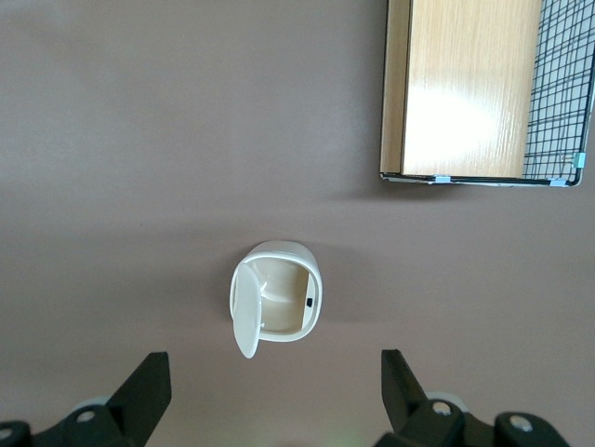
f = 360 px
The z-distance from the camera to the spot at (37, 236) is 65.2 centimetres.
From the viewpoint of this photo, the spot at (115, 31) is 59.6 centimetres away.
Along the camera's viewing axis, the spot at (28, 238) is 65.3 centimetres out.
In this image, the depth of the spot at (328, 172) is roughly 62.5 centimetres.
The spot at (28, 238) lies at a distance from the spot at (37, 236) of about 1.9 centimetres.
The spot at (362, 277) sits 65.2 centimetres from the camera.
